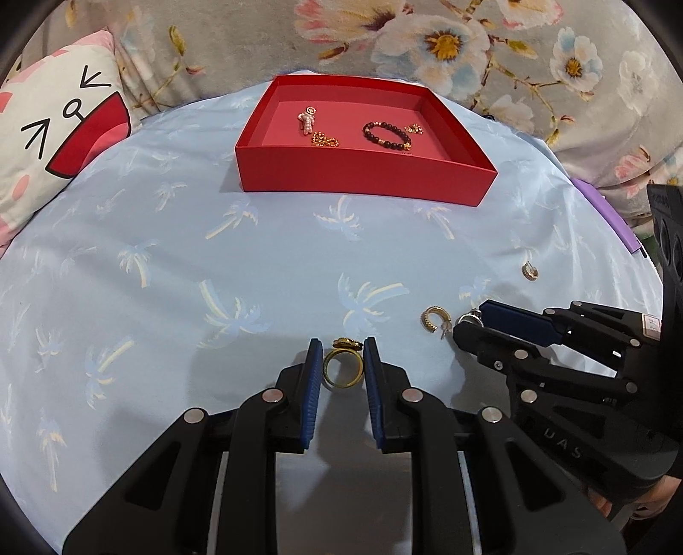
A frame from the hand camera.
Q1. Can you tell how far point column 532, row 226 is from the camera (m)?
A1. It's about 0.245m away.

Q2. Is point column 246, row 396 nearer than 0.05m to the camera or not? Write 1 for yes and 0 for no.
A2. 0

